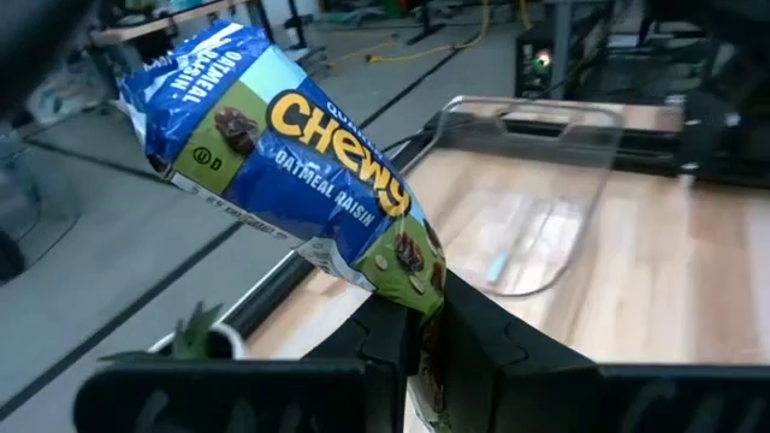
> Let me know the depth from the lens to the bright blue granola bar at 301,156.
7.1 centimeters
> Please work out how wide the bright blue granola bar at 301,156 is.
2.8 centimeters
